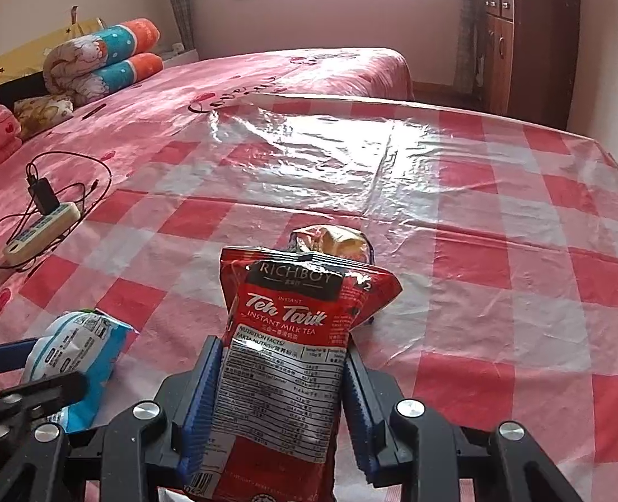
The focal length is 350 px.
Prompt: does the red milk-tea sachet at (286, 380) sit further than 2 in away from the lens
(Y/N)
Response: Y

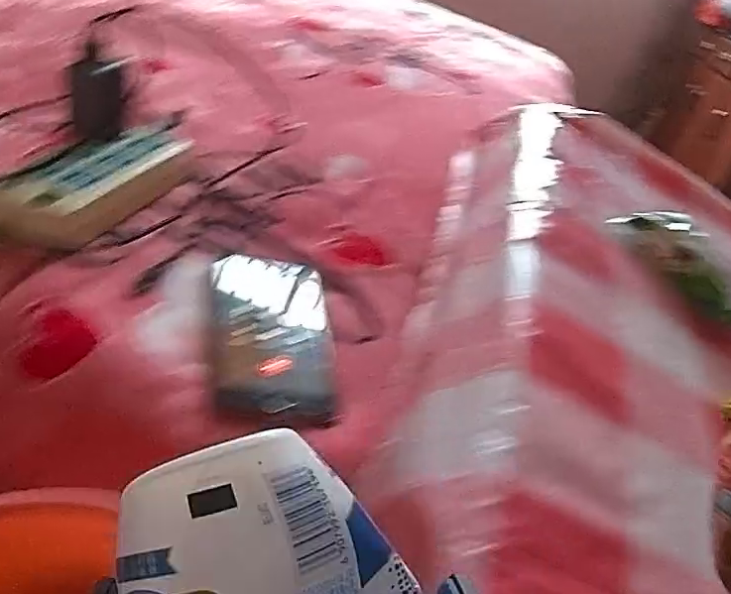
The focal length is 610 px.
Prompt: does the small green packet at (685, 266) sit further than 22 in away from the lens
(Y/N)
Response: N

